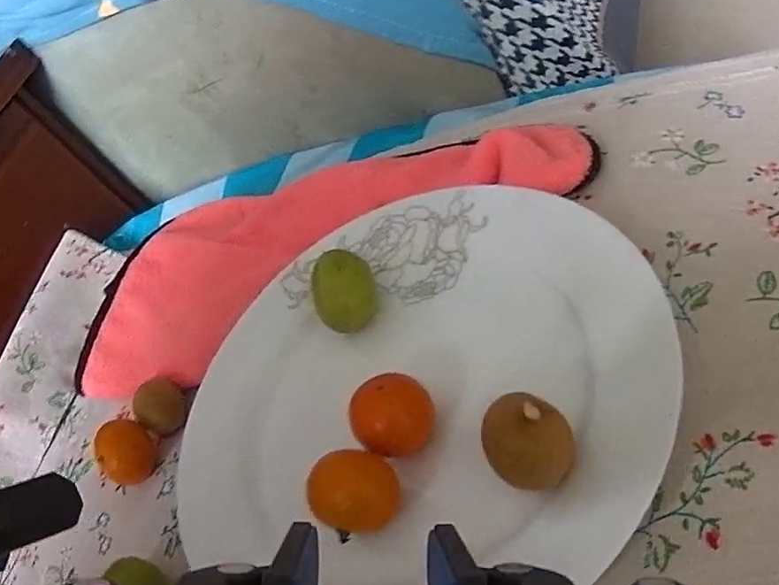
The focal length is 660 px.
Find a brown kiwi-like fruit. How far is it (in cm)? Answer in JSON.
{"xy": [528, 440], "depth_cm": 18.7}
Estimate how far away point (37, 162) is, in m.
0.45
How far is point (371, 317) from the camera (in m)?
0.28
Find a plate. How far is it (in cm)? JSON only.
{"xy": [630, 319], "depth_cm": 20.8}
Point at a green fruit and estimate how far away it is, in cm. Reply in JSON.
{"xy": [343, 288], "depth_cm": 26.8}
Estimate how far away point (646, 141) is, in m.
0.26
